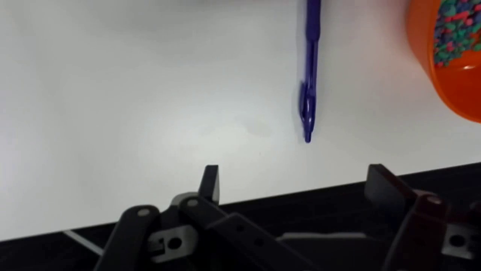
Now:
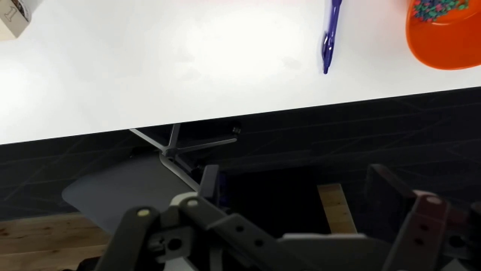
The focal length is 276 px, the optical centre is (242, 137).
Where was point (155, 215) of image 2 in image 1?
on the gripper
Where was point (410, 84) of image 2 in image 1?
[425, 156]
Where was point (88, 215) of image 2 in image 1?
out of view
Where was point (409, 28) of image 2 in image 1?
[430, 58]
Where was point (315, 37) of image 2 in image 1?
[287, 90]
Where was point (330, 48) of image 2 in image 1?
[310, 104]
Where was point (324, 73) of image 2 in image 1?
[306, 141]
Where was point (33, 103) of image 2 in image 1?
out of view
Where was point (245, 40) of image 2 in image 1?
[185, 93]
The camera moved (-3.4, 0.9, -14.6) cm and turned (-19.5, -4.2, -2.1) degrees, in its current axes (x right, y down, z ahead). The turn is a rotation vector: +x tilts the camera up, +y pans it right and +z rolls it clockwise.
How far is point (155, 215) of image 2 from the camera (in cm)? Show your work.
Same point in image 1: it moves with the camera, so can't triangulate
Depth by eye ~ 10.7 cm
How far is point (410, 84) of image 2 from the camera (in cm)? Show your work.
Same point in image 1: (425, 156)
Lens distortion: small
Corrected for the turn = (425, 156) rotated by (19.5, 4.2, 2.1) degrees = (463, 66)
Shift in x = 463 - 410 = 53 px
Pixels from centre = 463 - 242 = 221 px
Depth = (focal length * move right - pixels from centre * move ahead) / shift = (276 * (-3.4) - 221 * (-14.6)) / 53 = (-938.4 - (-3226.6)) / 53 = 2288.2 / 53 = 43.2 cm
